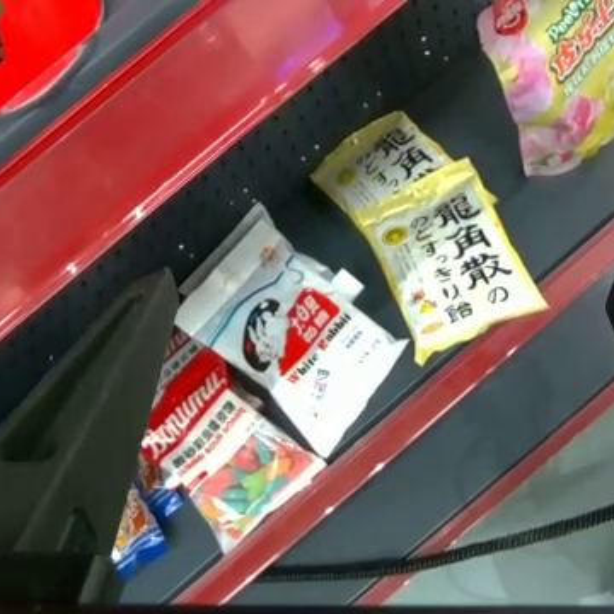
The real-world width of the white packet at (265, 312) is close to 11.9 centimetres.
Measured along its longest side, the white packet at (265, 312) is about 21.1 centimetres.
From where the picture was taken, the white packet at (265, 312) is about 56.8 centimetres away.
